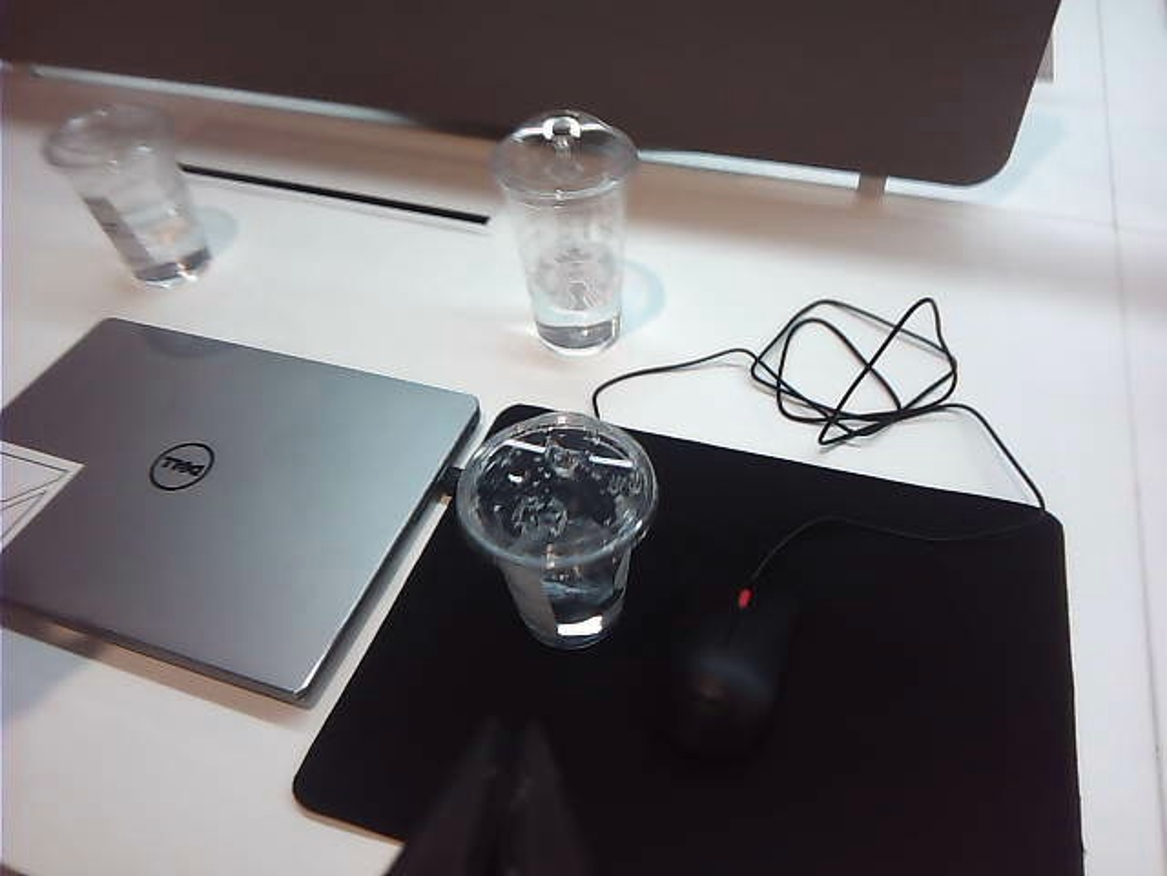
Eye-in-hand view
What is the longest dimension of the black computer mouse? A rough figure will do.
About 88 mm
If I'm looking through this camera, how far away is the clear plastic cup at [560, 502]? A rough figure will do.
About 385 mm
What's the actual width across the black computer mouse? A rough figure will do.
About 54 mm
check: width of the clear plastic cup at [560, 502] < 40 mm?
Nope
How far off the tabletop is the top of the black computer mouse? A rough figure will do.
About 30 mm
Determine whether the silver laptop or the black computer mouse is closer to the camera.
The black computer mouse
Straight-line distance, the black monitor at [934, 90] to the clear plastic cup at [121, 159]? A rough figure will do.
About 620 mm
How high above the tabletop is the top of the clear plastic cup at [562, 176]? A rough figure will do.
About 150 mm
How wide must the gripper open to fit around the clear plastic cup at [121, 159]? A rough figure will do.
About 75 mm
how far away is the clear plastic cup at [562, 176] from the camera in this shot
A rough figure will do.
About 519 mm
